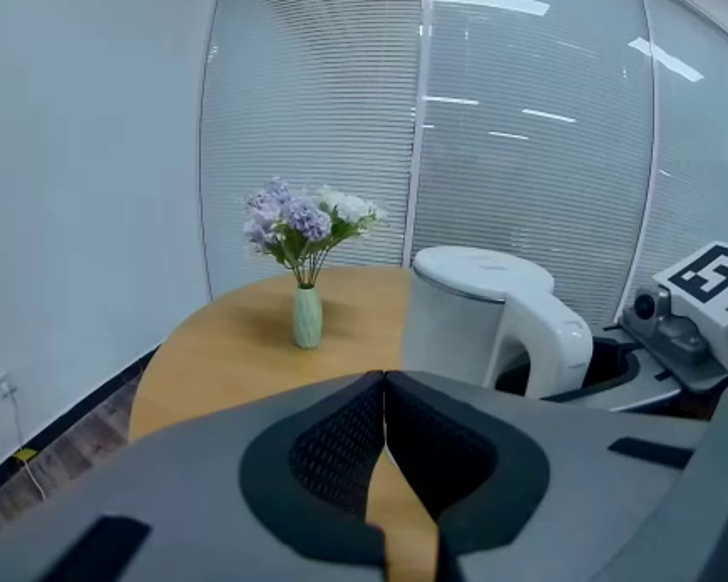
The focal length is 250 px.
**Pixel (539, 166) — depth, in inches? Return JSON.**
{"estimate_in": 32.0}

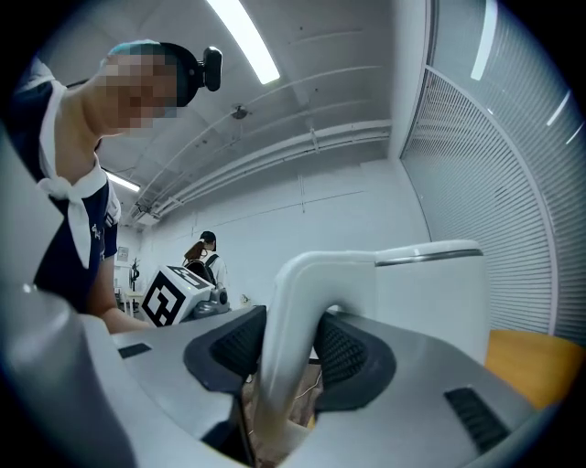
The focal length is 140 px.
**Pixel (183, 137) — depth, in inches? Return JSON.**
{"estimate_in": 74.4}

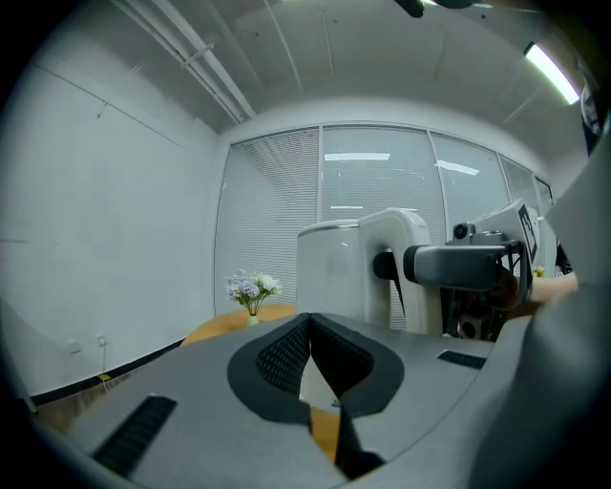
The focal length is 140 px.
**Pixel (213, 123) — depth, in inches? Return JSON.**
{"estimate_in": 55.5}

